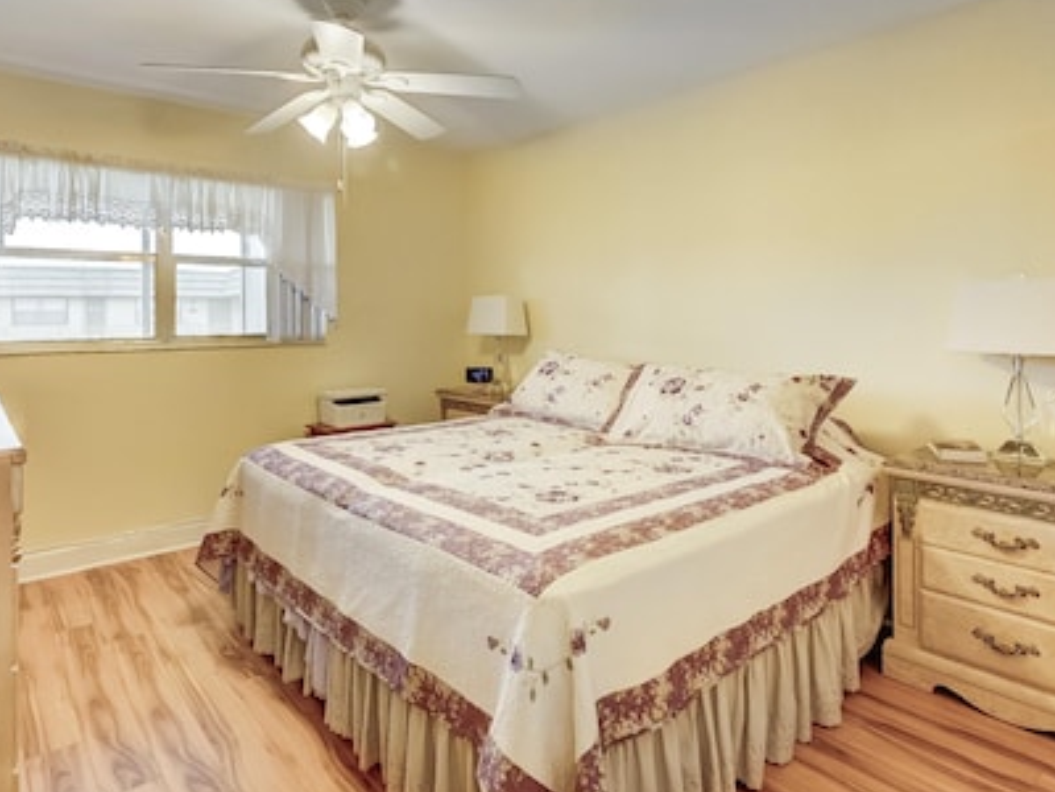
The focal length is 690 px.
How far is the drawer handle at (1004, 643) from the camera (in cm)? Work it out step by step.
Edges: (969, 632), (1040, 656)
Real span ≈ 23.5 cm
Apparent span = √((1040 - 969)² + (656 - 632)²) = 75 px
Distance = focal length × real span / apparent span = 690 × 23.5 / 75 = 216.2 cm
